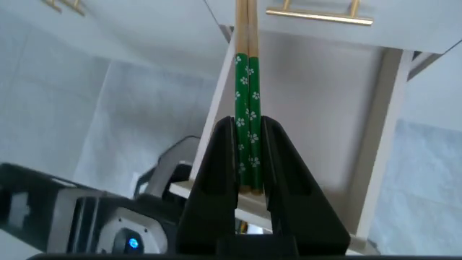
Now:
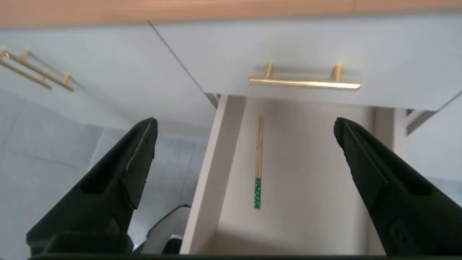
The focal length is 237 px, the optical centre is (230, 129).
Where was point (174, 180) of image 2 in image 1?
[181, 114]
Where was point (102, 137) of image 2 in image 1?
[109, 70]
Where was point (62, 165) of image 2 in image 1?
[73, 95]
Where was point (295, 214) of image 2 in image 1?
[294, 145]
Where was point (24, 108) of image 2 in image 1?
[29, 34]
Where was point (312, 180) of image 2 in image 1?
[313, 115]
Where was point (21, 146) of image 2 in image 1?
[32, 74]
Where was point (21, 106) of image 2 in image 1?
[26, 32]
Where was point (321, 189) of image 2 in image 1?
[320, 123]
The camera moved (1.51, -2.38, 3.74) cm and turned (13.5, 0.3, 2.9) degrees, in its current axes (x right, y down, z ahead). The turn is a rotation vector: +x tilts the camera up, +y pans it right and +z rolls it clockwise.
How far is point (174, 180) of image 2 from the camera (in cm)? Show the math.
In image 1: (181, 114)
Lens distortion: small
Without the rotation = (181, 114) rotated by (-13.5, -0.3, -2.9) degrees = (180, 173)
Parallax in y = 173 - 180 = -7 px, too small to triangulate
Depth by eye ~ 98.4 cm
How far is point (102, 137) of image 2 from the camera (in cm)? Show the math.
In image 1: (109, 70)
Lens distortion: small
Without the rotation = (109, 70) rotated by (-13.5, -0.3, -2.9) degrees = (109, 133)
Parallax in x = 109 - 102 = 7 px, too small to triangulate
Depth by eye ~ 117.2 cm
